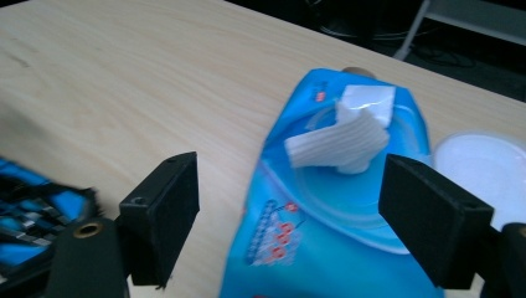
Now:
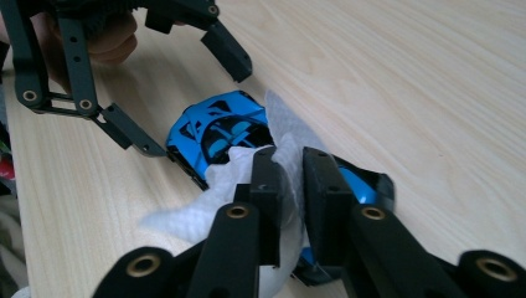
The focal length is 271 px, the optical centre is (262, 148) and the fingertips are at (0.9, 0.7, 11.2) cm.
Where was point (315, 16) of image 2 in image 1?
[88, 81]
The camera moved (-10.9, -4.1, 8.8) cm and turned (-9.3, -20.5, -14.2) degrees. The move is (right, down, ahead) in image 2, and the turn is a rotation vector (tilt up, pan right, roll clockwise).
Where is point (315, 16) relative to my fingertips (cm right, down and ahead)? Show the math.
Match in image 1: (88, 81)
Lens distortion: small
With the camera's turn undone = (88, 81) rotated by (9.3, 20.5, 14.2) degrees = (221, 18)
Shift in x = 221 − 315 = -94 px
Pixels from centre = 221 − 262 = -41 px
Depth = (focal length × move right − pixels from centre × move ahead) / shift = (271 × (-10.9) − (-41) × 8.8) / (-94) = (-2953.9 − (-360.8)) / (-94) = -2593.1 / (-94) = 27.6 cm
Right of the camera ≈ 5.5 cm
Down from the camera ≈ -13.6 cm
From the fingertips = (right, down, depth) − fingertips = (5.5, -13.6, 27.6) − (0.9, 0.7, 11.2) = (4.6, -14.3, 16.4) cm
Between the fingers? no
